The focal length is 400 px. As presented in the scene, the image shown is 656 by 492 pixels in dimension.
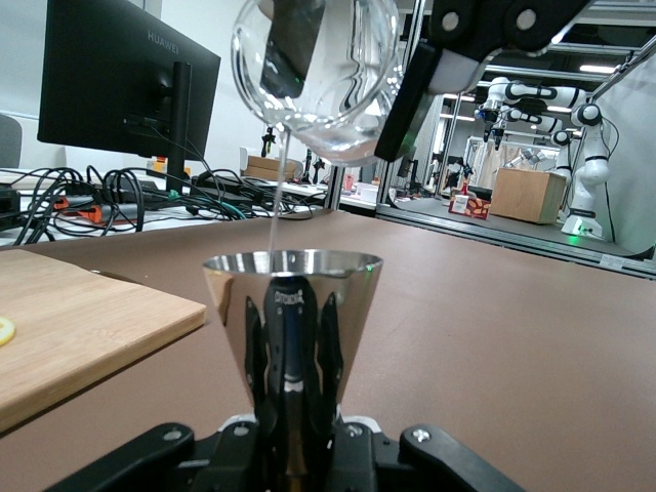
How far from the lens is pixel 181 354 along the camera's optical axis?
0.993ft

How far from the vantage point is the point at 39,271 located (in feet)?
1.207

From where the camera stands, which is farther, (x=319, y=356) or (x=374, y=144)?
(x=374, y=144)

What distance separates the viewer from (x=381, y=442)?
4.56 inches

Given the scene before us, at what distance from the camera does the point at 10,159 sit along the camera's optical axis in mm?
1677

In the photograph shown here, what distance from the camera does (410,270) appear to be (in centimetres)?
71.4

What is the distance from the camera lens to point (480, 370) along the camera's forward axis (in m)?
0.363

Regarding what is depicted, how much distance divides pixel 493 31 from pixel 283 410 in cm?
19.9

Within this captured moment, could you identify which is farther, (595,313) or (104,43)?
(104,43)

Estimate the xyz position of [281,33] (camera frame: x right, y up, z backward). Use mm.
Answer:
(-35, 150, -272)

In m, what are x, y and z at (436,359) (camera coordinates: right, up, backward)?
(0.098, -0.102, -0.372)

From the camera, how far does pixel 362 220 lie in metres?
1.265

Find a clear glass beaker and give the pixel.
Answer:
[319, 71]

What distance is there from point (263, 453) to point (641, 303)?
90.8cm

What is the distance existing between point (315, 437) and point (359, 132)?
167 mm

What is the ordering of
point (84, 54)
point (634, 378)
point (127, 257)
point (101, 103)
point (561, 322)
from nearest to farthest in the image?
point (634, 378)
point (127, 257)
point (561, 322)
point (84, 54)
point (101, 103)

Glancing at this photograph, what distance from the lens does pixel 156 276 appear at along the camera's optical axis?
457 millimetres

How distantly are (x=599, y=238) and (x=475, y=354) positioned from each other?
2251mm

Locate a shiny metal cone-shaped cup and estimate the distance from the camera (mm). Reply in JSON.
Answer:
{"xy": [292, 297], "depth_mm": 95}
